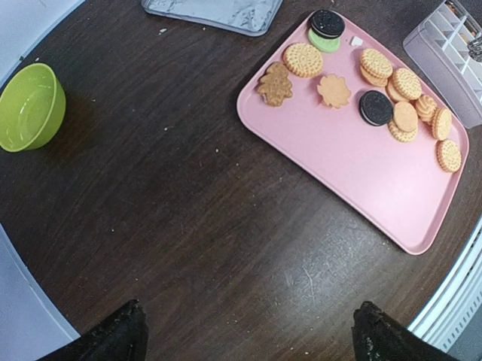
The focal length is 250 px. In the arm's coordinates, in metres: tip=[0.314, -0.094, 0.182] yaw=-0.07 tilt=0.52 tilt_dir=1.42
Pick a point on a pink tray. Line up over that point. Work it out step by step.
Pink tray: pixel (392, 180)
Going straight down, the gripper lands at: (242, 253)
Offset right in the image ~ 0.186 m
Offset up in the image ~ 0.080 m
Image right, in the arm's axes = (cos(yaw), sin(yaw)) = (cos(-0.07), sin(-0.07)) = (0.998, -0.070)
Image up, in the arm's axes = (-sin(yaw), cos(yaw)) = (0.070, 0.998)
Move = offset right * image right + offset up * image up = 0.186 * (0.998, -0.070) + 0.080 * (0.070, 0.998) = (0.191, 0.067) m
Target = tip + move = (0.314, -0.094) + (0.191, 0.067) = (0.505, -0.027) m
Length of the move = sqrt(0.191**2 + 0.067**2) = 0.202 m
Already lined up (within 0.02 m)? 0.202 >= 0.02, so no
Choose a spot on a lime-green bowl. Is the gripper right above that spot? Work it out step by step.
Lime-green bowl: pixel (41, 113)
Going straight down, the gripper lands at: (242, 253)
Offset right in the image ~ -0.271 m
Offset up in the image ~ 0.166 m
Image right, in the arm's axes = (cos(yaw), sin(yaw)) = (cos(-0.07), sin(-0.07)) = (0.998, -0.070)
Image up, in the arm's axes = (-sin(yaw), cos(yaw)) = (0.070, 0.998)
Move = offset right * image right + offset up * image up = -0.271 * (0.998, -0.070) + 0.166 * (0.070, 0.998) = (-0.259, 0.185) m
Target = tip + move = (0.314, -0.094) + (-0.259, 0.185) = (0.055, 0.091) m
Length of the move = sqrt((-0.259)**2 + 0.185**2) = 0.318 m
Lined up (within 0.02 m)? 0.318 >= 0.02, so no
